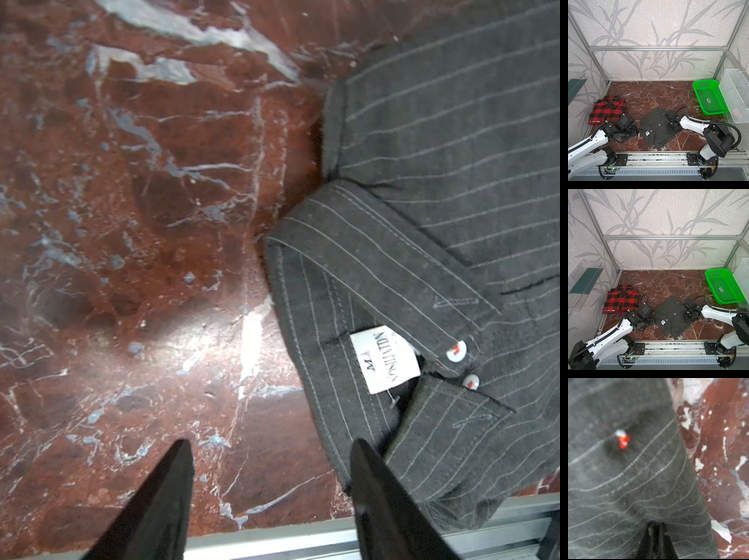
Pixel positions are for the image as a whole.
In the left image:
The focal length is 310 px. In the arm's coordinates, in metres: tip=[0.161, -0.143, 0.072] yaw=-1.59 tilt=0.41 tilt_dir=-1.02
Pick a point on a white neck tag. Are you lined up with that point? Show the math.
White neck tag: at (385, 361)
Spot straight below the gripper: (221, 354)
Gap right in the image ≈ 0.081 m
Gap up in the image ≈ -0.006 m
Image right, in the arm's axes = (cos(yaw), sin(yaw)) = (cos(-1.59), sin(-1.59)) = (-0.019, -1.000)
Image up, in the arm's axes = (-sin(yaw), cos(yaw)) = (1.000, -0.019)
Move = gap right * image right + gap up * image up = 0.081 * (-0.019, -1.000) + (-0.006) * (1.000, -0.019) = (-0.008, -0.081) m
New position = tip + move = (0.161, -0.143) + (-0.008, -0.081) = (0.153, -0.224) m
Length of the move = sqrt((-0.008)^2 + (-0.081)^2) = 0.081 m
Lined up (within 0.02 m)? 0.081 >= 0.02, so no
